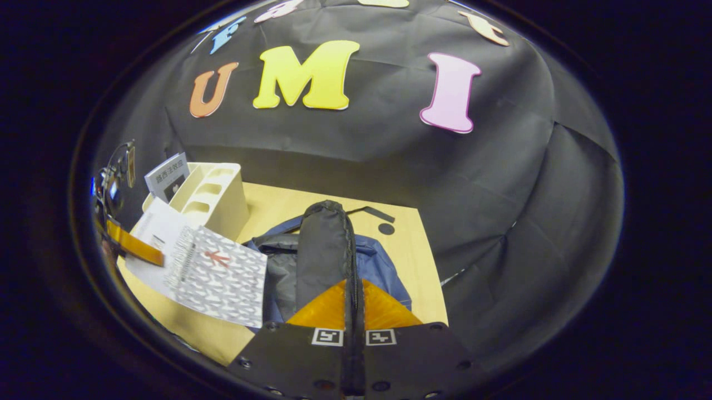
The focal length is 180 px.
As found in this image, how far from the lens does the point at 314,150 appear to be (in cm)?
58.0

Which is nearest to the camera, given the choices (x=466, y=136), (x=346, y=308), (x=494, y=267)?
(x=346, y=308)

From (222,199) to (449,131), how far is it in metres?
0.679

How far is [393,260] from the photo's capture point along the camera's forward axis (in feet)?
1.657

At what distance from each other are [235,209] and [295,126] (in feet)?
1.179

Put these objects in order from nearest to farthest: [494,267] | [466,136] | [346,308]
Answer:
1. [346,308]
2. [466,136]
3. [494,267]

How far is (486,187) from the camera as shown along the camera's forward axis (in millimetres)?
537

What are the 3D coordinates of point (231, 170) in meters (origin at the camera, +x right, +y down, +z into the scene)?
(-0.360, -0.156, 0.437)

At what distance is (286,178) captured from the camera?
0.684 metres

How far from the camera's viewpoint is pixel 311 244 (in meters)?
0.185

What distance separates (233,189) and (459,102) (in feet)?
2.372

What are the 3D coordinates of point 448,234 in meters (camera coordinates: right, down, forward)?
(0.404, 0.083, 0.709)

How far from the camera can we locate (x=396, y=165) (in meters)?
0.579

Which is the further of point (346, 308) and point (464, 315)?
point (464, 315)

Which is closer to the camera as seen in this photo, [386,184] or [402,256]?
[402,256]

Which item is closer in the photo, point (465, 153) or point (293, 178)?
point (465, 153)

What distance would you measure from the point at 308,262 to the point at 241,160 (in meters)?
0.711

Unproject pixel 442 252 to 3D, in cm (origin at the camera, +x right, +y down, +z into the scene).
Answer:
(41.4, 18.7, 76.9)

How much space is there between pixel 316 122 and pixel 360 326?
0.610m

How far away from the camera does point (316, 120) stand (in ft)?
1.666

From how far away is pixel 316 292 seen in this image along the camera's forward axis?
0.150 metres

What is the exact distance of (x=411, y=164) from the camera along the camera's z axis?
0.564 metres

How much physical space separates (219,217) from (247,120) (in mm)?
449
